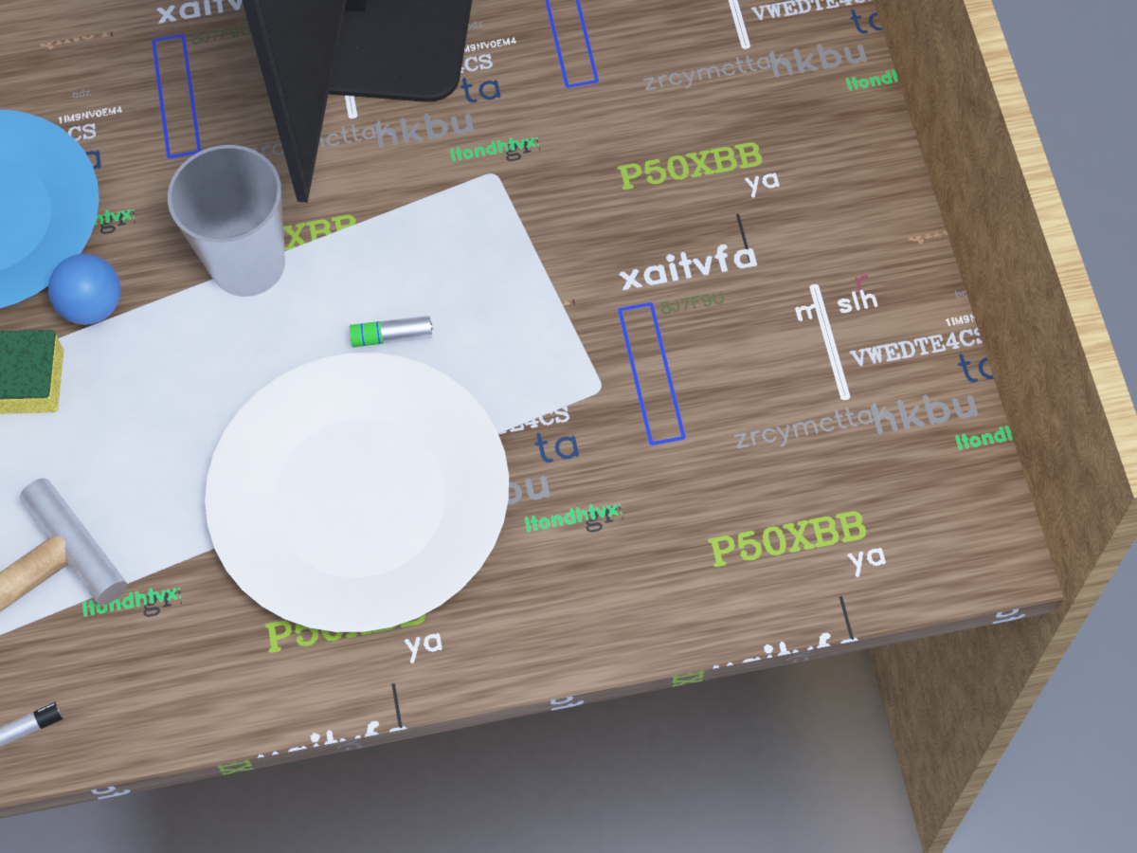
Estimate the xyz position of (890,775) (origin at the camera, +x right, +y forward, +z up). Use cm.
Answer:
(36.3, 229.1, -39.4)

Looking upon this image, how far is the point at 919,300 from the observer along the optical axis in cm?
164.5

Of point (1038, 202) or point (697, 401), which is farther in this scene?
point (697, 401)

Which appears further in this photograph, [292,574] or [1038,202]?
[292,574]

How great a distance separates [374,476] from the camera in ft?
5.199

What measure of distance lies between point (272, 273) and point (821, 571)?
19.70 inches

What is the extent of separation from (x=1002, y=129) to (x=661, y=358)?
329 mm

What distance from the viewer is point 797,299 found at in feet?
5.407

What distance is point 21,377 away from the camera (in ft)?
5.234

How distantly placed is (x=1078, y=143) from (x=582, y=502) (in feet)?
4.324

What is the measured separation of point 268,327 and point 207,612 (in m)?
0.246

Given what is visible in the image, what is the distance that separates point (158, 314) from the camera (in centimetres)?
165.5

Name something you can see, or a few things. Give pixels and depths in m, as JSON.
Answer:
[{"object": "plate", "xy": [356, 492], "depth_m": 1.579}, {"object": "ball", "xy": [84, 289], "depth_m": 1.606}]

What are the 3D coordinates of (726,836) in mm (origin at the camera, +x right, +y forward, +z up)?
(176, 2266, -457)

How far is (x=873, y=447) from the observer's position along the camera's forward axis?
5.218ft

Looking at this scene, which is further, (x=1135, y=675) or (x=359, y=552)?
(x=1135, y=675)

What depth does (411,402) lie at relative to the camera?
1604 mm

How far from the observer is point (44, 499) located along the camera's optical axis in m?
1.558
